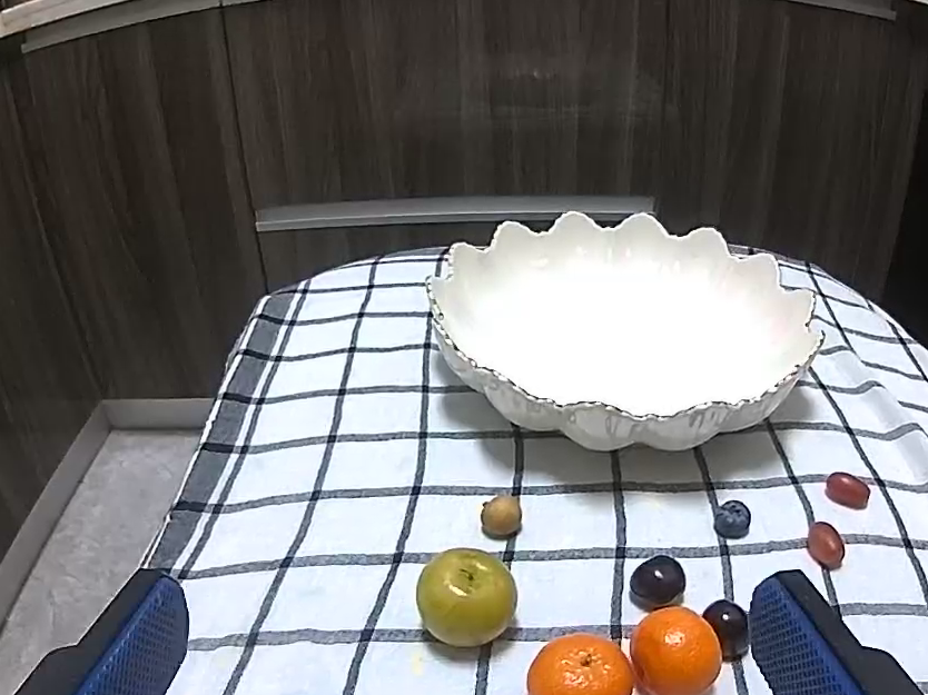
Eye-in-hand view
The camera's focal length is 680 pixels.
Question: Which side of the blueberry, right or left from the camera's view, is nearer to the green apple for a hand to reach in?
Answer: left

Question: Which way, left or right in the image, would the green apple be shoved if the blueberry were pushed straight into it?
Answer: left

